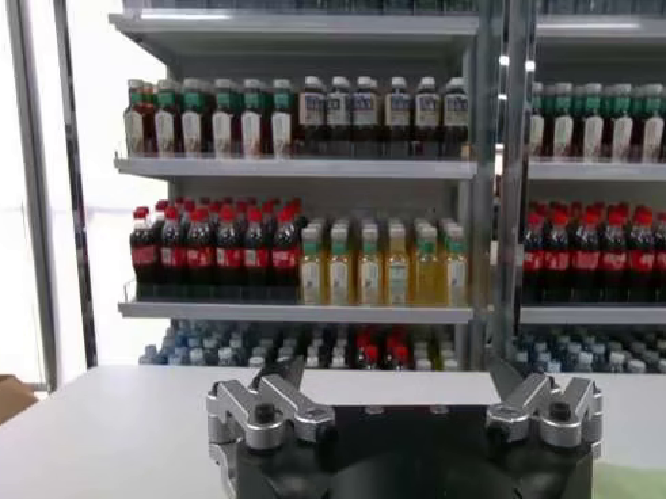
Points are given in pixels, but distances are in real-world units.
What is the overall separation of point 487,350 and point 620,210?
1.791 ft

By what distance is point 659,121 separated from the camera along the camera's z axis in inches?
40.13

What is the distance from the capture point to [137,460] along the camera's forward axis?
1.367 feet

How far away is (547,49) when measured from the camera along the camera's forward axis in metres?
1.127

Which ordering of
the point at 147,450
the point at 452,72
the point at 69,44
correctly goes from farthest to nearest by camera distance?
the point at 452,72
the point at 69,44
the point at 147,450

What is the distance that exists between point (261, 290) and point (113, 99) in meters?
1.078

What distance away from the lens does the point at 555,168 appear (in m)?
1.022

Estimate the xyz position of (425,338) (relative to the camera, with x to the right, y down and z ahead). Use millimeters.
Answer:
(274, 261, 1297)

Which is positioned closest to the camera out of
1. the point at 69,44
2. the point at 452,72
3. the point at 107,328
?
the point at 69,44

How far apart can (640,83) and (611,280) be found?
688mm

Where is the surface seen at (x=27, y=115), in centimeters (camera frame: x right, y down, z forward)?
(-114.0, -50.0, 177.8)

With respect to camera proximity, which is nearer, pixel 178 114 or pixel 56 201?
pixel 178 114

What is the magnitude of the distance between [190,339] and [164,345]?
0.227 feet

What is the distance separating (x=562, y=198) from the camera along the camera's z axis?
135.7 cm

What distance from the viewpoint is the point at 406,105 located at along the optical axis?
1077 millimetres

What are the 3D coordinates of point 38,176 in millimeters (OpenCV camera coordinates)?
(-1129, -278, 1819)

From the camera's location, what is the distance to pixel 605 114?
3.458 feet

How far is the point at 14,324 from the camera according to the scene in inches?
77.58

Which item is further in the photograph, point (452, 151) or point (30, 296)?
point (30, 296)

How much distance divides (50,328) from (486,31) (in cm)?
193.2

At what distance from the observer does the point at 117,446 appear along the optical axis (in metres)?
0.438

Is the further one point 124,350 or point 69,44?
point 124,350

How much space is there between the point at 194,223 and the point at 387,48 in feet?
2.246
